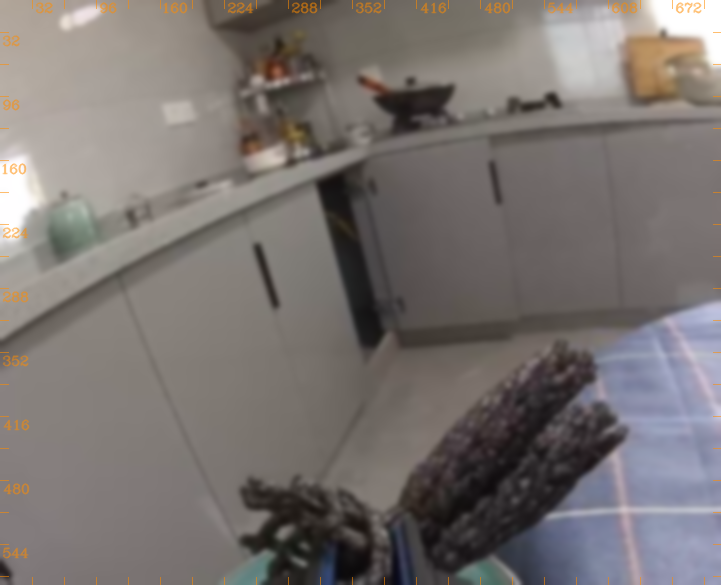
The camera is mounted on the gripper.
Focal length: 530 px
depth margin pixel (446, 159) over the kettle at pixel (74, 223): 2 feet
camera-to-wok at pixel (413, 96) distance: 6 feet
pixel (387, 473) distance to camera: 4 feet
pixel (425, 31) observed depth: 7 feet
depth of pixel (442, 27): 7 feet
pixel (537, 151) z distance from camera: 5 feet
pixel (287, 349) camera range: 4 feet
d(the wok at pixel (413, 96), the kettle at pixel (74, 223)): 4 feet
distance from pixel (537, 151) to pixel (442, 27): 3 feet
